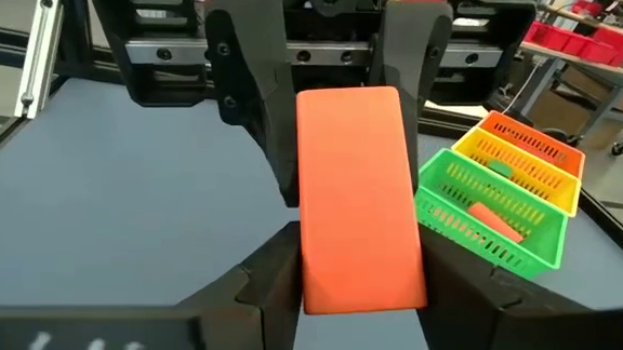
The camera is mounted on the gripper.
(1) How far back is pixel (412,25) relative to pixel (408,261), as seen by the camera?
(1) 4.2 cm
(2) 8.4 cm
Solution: (1)
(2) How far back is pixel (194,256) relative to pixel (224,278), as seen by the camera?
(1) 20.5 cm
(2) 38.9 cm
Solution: (1)
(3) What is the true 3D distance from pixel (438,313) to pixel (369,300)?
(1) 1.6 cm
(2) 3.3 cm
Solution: (1)
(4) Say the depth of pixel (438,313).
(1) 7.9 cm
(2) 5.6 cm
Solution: (1)
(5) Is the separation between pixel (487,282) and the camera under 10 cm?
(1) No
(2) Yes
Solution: (2)
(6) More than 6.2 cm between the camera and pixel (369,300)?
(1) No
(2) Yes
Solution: (2)
